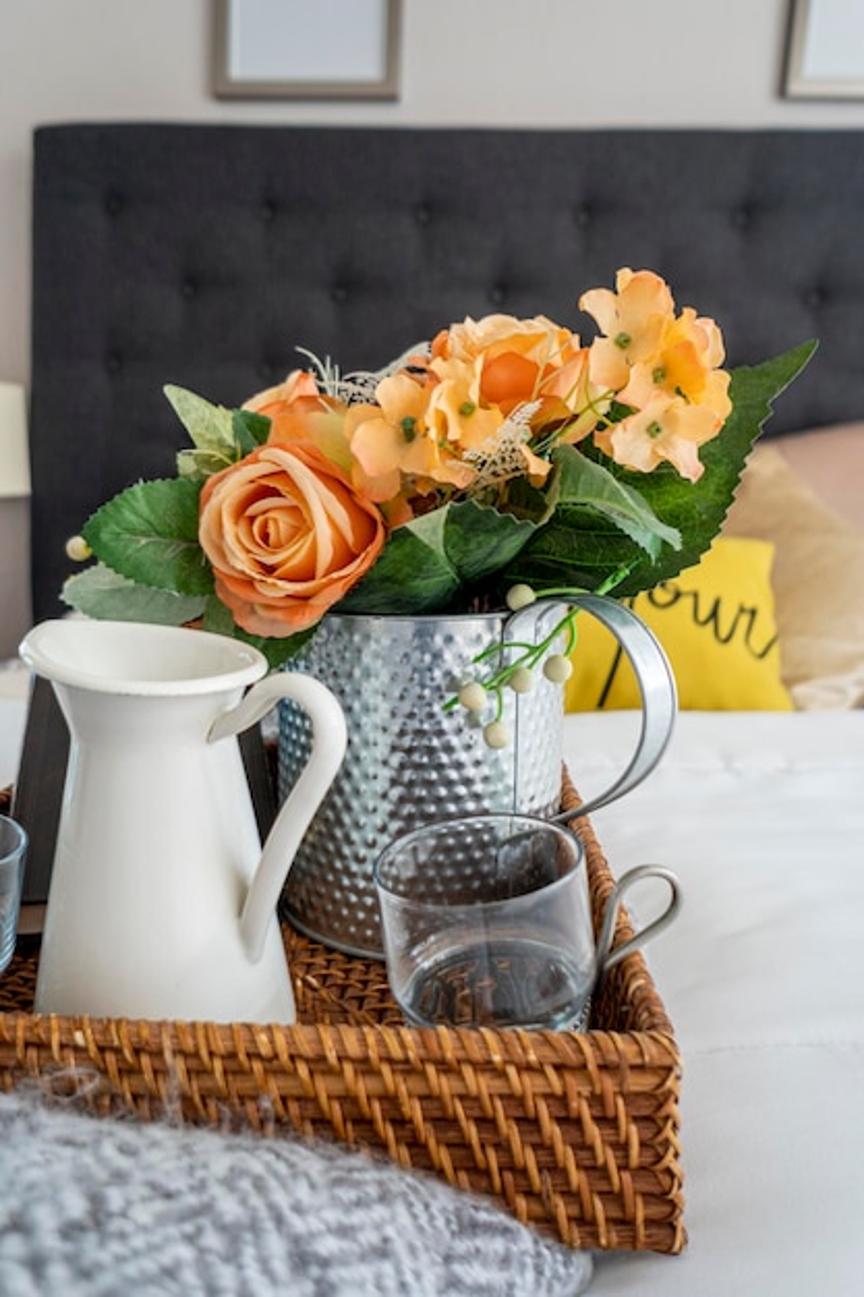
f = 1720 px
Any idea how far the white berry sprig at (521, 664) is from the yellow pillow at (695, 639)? About 69.3 centimeters.
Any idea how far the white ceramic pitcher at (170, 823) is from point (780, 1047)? About 28.8 centimeters.
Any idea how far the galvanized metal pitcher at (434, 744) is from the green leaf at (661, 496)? About 14.7 centimeters.
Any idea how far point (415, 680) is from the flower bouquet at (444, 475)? About 8.7 centimeters.
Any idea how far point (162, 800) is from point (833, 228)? About 133.5 centimeters.
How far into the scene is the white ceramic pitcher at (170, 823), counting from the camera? About 65.4 centimeters.
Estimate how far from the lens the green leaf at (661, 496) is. About 74.8 centimeters.
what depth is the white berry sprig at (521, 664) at About 72.2 centimeters.
